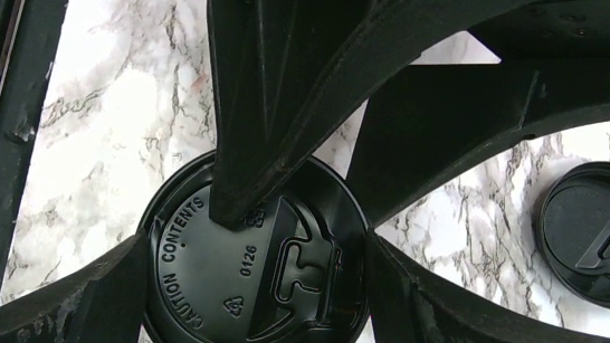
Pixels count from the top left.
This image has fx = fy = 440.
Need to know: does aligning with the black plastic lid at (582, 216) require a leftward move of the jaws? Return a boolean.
false
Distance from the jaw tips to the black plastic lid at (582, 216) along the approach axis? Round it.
3 in
